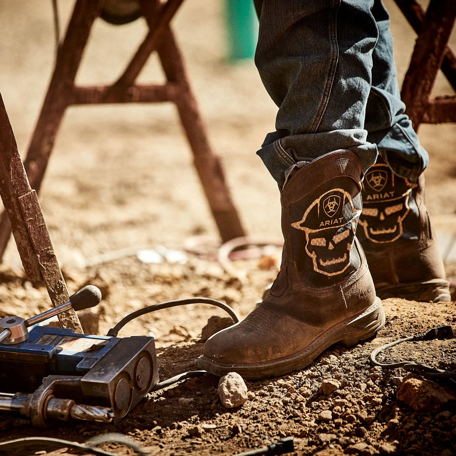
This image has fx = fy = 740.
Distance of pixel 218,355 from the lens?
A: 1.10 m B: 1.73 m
A

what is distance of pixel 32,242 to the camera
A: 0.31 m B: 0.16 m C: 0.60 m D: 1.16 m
D

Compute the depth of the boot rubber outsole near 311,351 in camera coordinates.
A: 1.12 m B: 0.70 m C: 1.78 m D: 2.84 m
A

